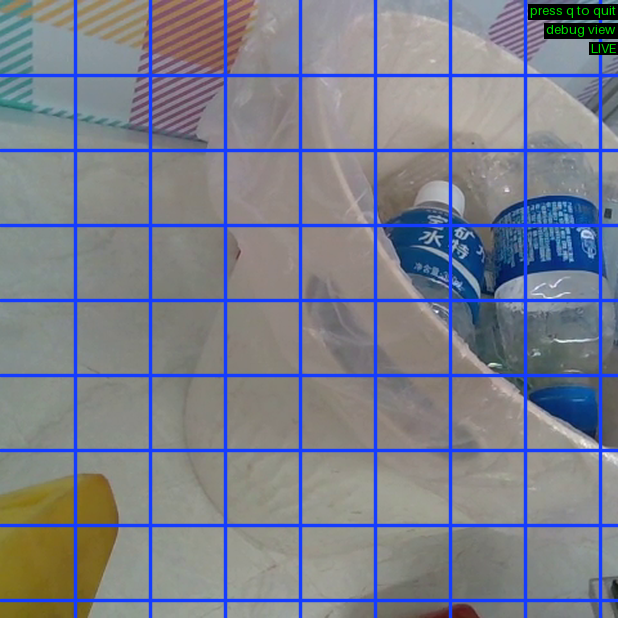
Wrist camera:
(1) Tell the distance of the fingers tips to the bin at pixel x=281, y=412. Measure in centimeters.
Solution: 15.2
